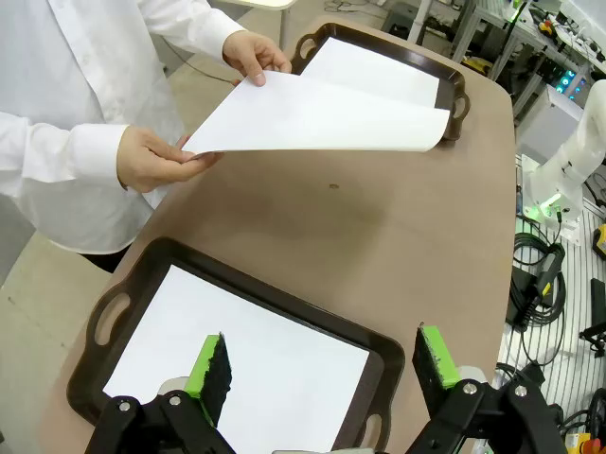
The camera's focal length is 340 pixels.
Input: How far is the point at [536, 420] from where the picture was taken?
Output: approx. 67 mm
Input: camera to the point at [582, 229] distance pls
Output: approx. 802 mm
Input: What is the distance between the camera and the point at [418, 167]?
Output: approx. 615 mm
